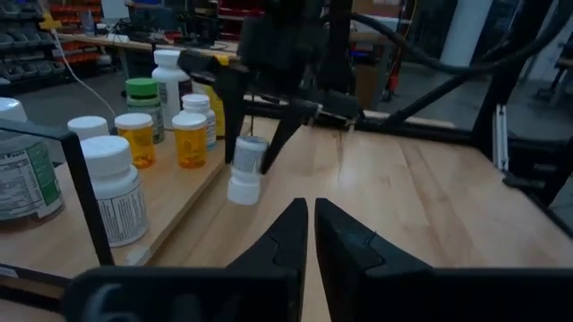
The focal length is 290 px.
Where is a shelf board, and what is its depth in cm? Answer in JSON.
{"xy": [50, 249], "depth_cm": 26.2}
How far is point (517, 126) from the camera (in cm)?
287.7
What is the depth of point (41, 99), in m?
3.048
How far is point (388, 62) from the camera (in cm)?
241.7
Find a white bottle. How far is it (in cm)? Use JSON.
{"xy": [114, 175], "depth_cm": 24.6}
